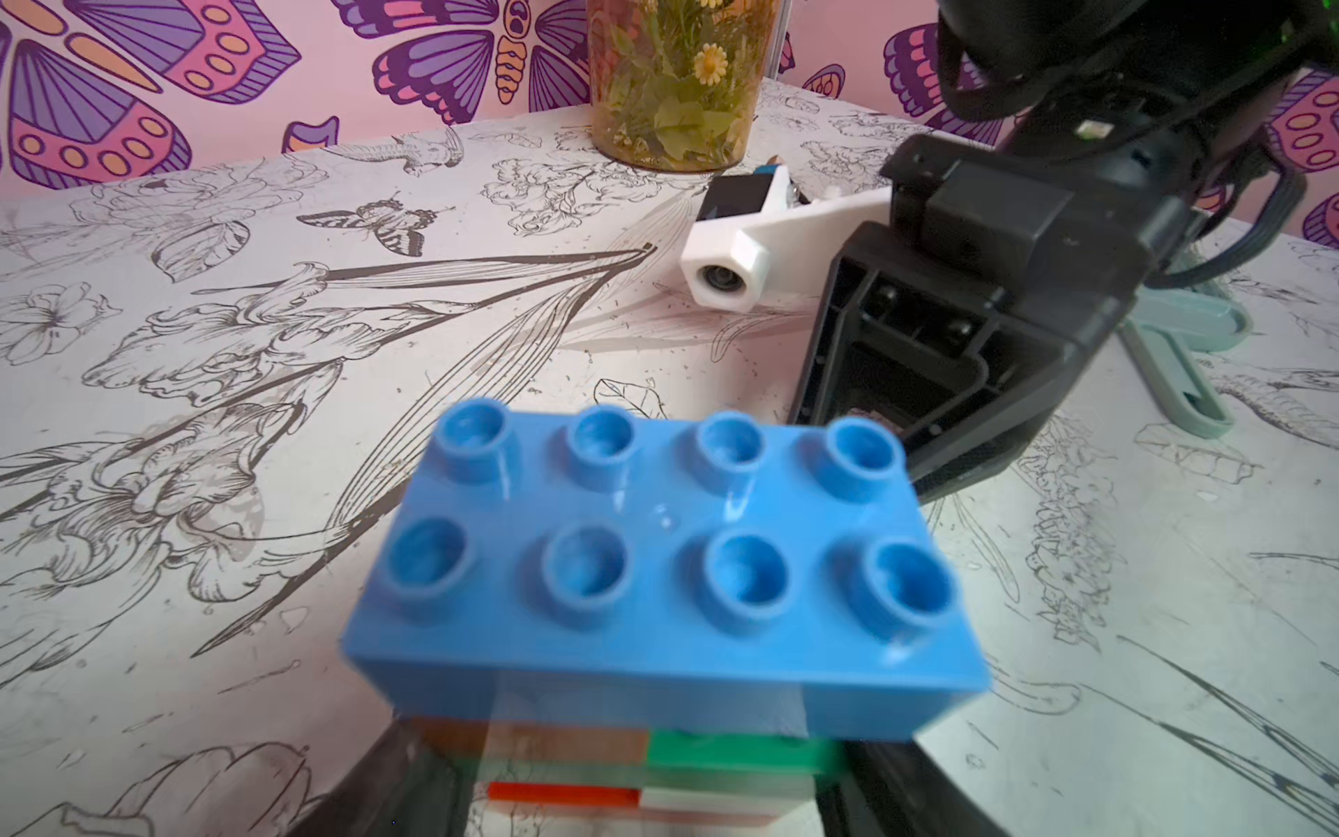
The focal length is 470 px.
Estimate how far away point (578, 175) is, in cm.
38.1
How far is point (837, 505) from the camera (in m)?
0.059
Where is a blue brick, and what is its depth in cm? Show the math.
Position in the image: (792, 635)
Edge pixels: (378, 556), (956, 584)
Apparent size = sqrt((956 - 378)**2 + (584 - 556)**2) = 579 px
Real size ~ 5.9 cm
Distance = focal length * real size / apparent size = 470 * 5.9 / 579 = 4.8 cm
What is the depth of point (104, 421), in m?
0.185
